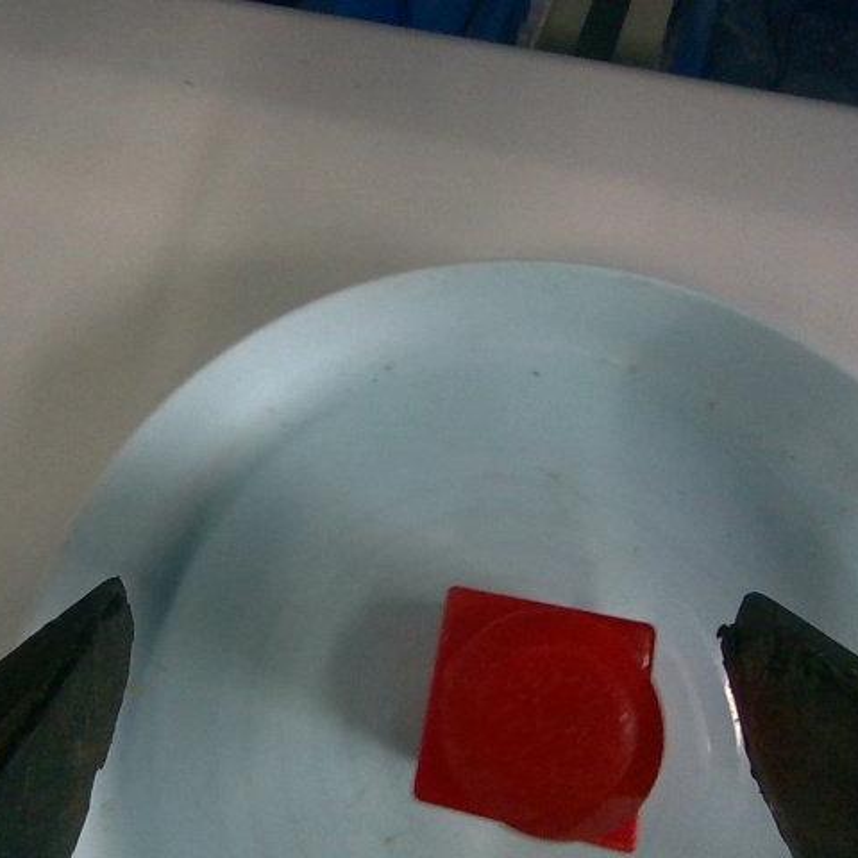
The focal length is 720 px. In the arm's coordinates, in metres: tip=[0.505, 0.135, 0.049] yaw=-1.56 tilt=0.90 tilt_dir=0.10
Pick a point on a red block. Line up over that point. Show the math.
Red block: pixel (544, 735)
Going straight down, the gripper lands at: (436, 637)
Offset right in the image: about 0.015 m
Offset up in the image: about -0.017 m
Image right, in the arm's axes = (cos(yaw), sin(yaw)) = (cos(-1.56), sin(-1.56)) = (0.011, -1.000)
Image up, in the arm's axes = (-sin(yaw), cos(yaw)) = (1.000, 0.011)
Move = offset right * image right + offset up * image up = 0.015 * (0.011, -1.000) + (-0.017) * (1.000, 0.011) = (-0.017, -0.015) m
Goal = tip + move = (0.505, 0.135) + (-0.017, -0.015) = (0.488, 0.120) m
Length of the move = sqrt((-0.017)^2 + (-0.015)^2) = 0.023 m
Lined up before the move (within 0.02 m)? 0.023 >= 0.02, so no
